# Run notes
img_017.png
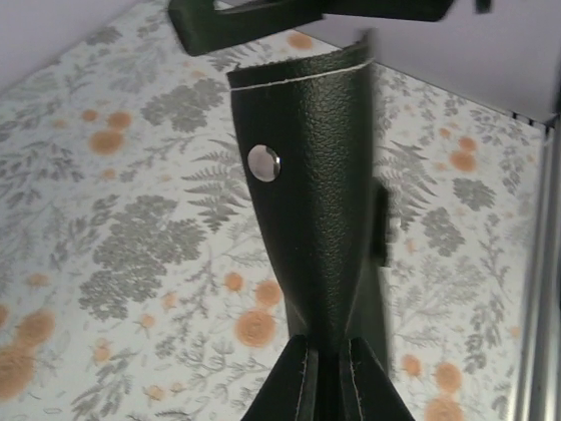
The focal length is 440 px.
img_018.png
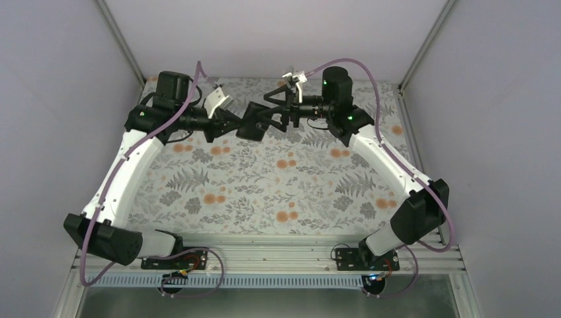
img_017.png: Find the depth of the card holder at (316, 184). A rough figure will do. 3 inches
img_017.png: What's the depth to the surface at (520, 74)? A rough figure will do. 28 inches
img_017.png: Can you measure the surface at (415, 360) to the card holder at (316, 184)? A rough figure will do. 16 inches
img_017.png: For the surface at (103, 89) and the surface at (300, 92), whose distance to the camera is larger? the surface at (103, 89)
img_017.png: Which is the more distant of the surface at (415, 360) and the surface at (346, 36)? the surface at (346, 36)
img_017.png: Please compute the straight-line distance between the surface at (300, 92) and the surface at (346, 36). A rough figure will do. 30 inches
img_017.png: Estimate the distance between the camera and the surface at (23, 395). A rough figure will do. 15 inches
